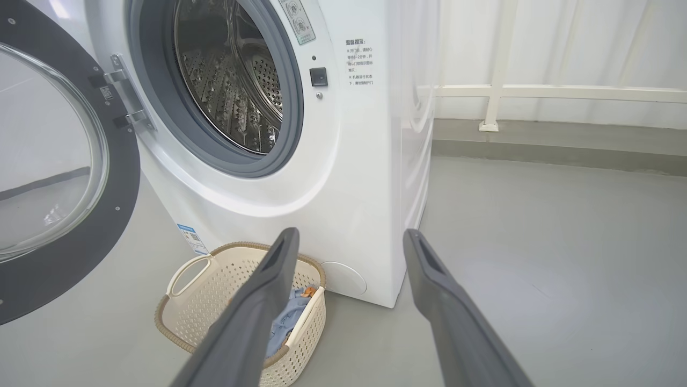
Which object, the spot at (254, 362) or the spot at (562, 57), has more distance to the camera? The spot at (562, 57).
how far is the spot at (102, 15) from the spot at (562, 57) in real life
I need it in centimetres. Approximately 130.8 centimeters.
At what distance from the camera does the spot at (102, 15) appear in centimetres? Approximately 41.4 centimeters.
Please tell me the depth of the spot at (241, 174) as seen from the camera. I need it in centimetres. Approximately 50.9 centimeters.
How far from the spot at (254, 362) is the spot at (241, 174) in centimetres? Approximately 49.0 centimeters.
As seen in the photo, which lies farther from the camera: the spot at (235, 272) or the spot at (455, 163)? The spot at (455, 163).
The spot at (301, 266) — depth in centimetres? Approximately 55.4 centimeters.
